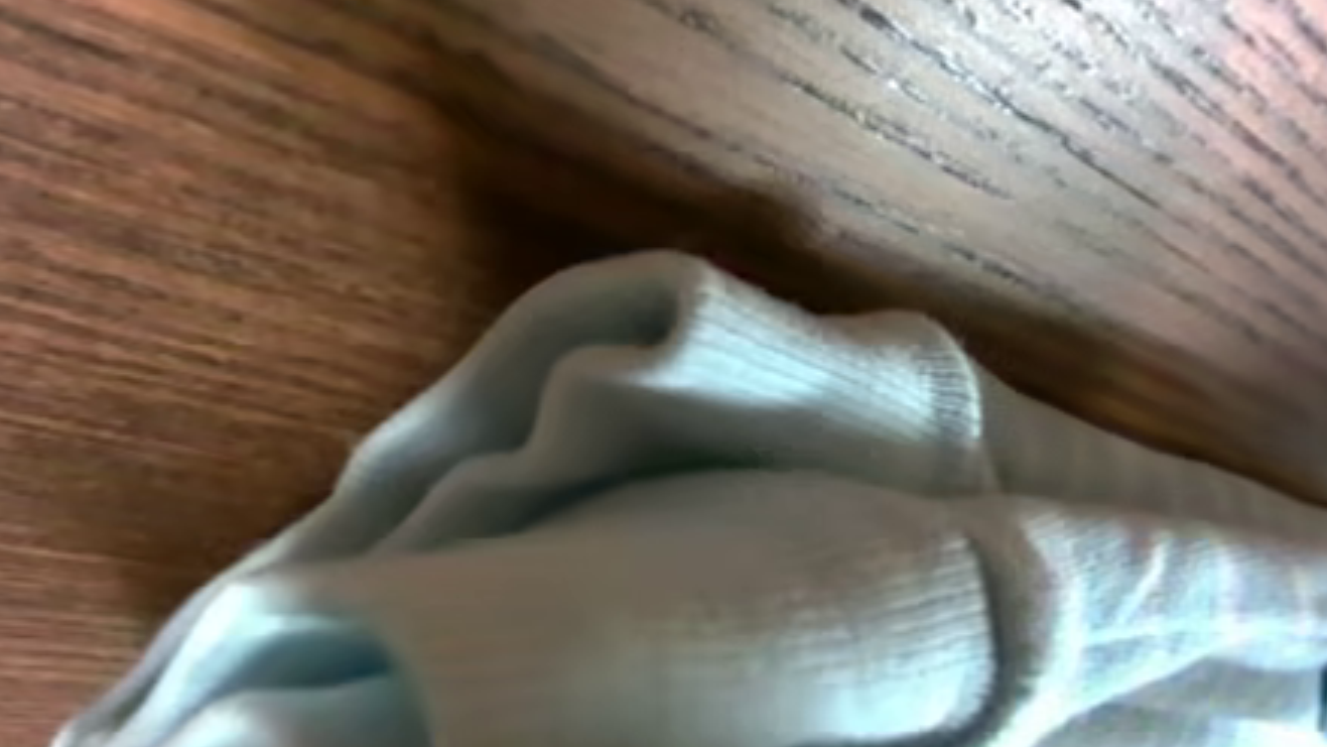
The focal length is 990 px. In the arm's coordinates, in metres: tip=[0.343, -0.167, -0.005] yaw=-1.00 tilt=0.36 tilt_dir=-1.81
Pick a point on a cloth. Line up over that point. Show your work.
Cloth: pixel (720, 545)
Going straight down, the gripper lands at: (601, 587)
Error right in the picture ~ 0.005 m
Error up in the picture ~ 0.031 m
Picture right, in the arm's axes = (cos(yaw), sin(yaw)) = (cos(-1.00), sin(-1.00)) = (0.540, -0.841)
Picture up, in the arm's axes = (-sin(yaw), cos(yaw)) = (0.841, 0.540)
Move = error right * picture right + error up * picture up = 0.005 * (0.540, -0.841) + 0.031 * (0.841, 0.540) = (0.029, 0.013) m
Goal = tip + move = (0.343, -0.167) + (0.029, 0.013) = (0.372, -0.154) m
Length of the move = sqrt(0.029**2 + 0.013**2) = 0.032 m
Already lined up (within 0.02 m)? 0.032 >= 0.02, so no
